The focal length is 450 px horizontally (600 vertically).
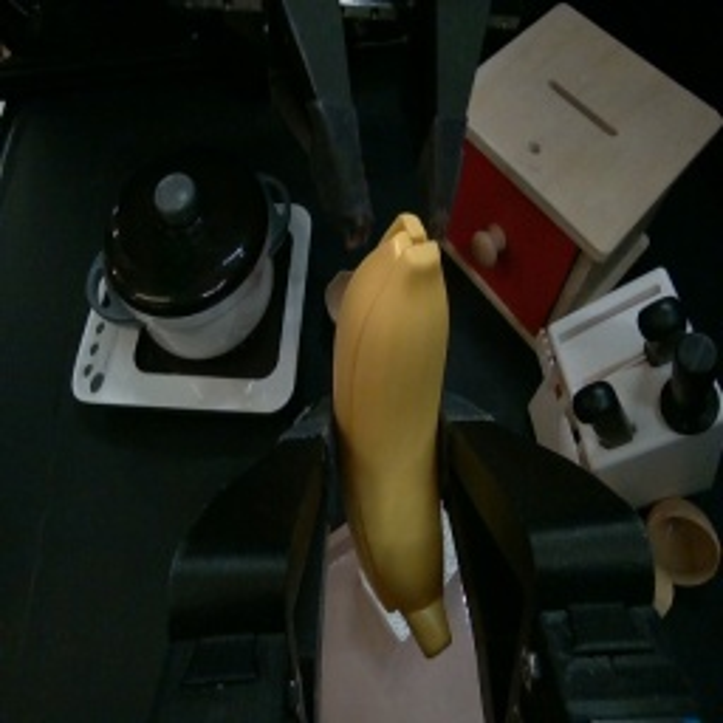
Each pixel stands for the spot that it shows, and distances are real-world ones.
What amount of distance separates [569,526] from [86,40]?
24.40 inches

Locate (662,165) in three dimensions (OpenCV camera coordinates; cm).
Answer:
(20.1, -9.8, 29.5)

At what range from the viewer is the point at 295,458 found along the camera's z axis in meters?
0.101

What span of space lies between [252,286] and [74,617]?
0.664 feet

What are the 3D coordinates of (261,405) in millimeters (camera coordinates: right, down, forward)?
(-74, 25, 319)

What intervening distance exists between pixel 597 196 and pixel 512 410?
0.130 meters

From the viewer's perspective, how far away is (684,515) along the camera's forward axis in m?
0.275

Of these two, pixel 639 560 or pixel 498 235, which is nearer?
pixel 639 560

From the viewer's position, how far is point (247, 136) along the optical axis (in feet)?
1.512

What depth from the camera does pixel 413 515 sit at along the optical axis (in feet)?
0.390

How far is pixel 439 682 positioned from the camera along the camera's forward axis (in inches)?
10.76

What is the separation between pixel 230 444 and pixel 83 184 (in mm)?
271

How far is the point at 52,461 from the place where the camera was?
330 millimetres

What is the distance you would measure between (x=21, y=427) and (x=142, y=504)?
0.376 ft

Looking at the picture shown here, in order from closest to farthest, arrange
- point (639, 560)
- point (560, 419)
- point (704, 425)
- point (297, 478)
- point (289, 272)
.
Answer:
point (639, 560), point (297, 478), point (704, 425), point (560, 419), point (289, 272)

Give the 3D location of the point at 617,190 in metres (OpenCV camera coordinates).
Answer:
(0.165, -0.082, 0.287)

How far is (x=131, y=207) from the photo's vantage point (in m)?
0.298

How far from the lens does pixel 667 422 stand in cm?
21.1

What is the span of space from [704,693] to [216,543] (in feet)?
1.090

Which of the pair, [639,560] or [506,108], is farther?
[506,108]

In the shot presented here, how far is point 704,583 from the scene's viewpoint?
29.3cm

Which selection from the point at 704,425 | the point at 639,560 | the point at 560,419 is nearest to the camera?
the point at 639,560

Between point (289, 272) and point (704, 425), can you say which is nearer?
point (704, 425)
